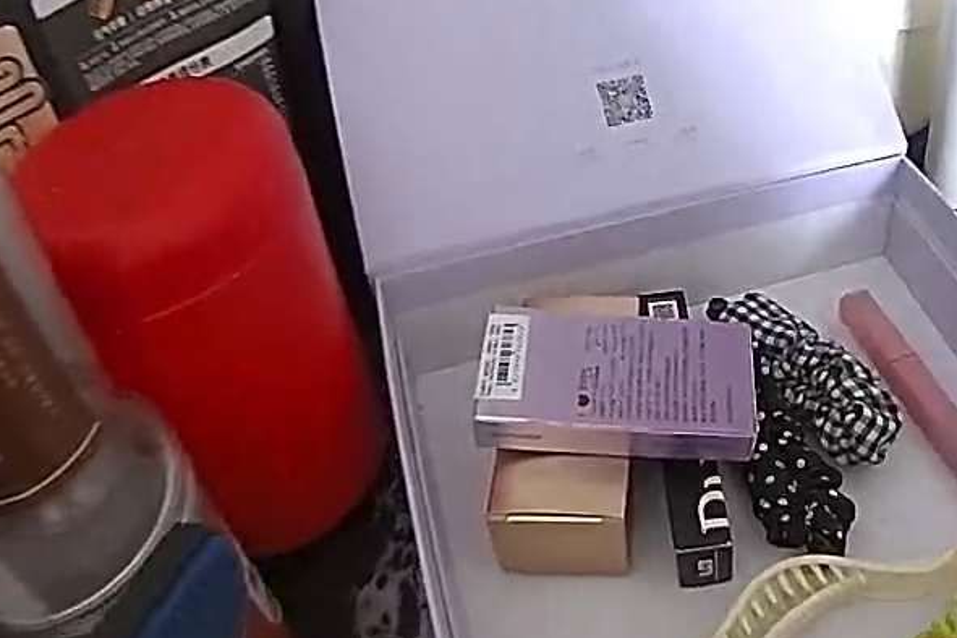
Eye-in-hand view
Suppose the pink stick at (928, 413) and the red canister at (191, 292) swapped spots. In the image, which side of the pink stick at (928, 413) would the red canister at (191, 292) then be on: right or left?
right
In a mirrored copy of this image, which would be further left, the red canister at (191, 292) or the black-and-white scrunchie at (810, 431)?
the black-and-white scrunchie
